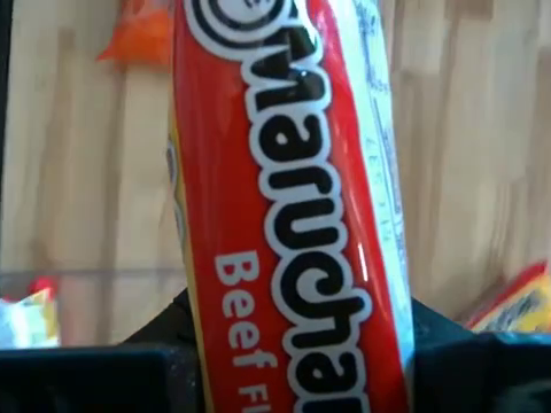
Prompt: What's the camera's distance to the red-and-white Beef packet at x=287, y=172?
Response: approx. 0.05 m

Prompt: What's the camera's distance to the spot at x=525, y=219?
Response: approx. 0.34 m

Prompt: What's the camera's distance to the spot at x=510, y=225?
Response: approx. 0.34 m

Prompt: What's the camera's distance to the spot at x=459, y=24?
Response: approx. 0.33 m

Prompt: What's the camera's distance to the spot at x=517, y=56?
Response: approx. 0.34 m

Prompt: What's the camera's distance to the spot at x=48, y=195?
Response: approx. 0.29 m

